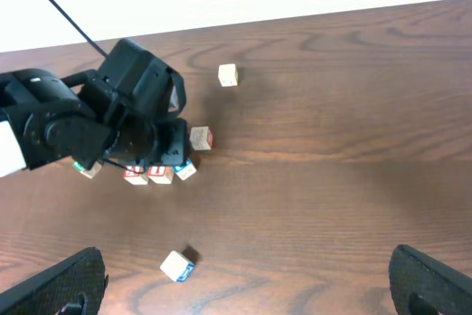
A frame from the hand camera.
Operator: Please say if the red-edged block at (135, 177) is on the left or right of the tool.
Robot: Left, no doubt.
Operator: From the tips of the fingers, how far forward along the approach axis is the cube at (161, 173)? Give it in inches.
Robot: 14.0 inches from the fingertips.
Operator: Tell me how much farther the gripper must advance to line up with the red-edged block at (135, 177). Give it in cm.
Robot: About 36.1 centimeters.
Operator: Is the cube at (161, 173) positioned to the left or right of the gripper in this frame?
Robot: Pretty sure it's left.
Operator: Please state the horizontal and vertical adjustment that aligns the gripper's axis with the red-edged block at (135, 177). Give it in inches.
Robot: Shift 7.2 inches left and 6.2 inches down.
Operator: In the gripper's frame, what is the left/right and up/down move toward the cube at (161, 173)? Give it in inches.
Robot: Move the gripper 5.3 inches left and 5.7 inches down.
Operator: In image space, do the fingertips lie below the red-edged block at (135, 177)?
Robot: Yes.
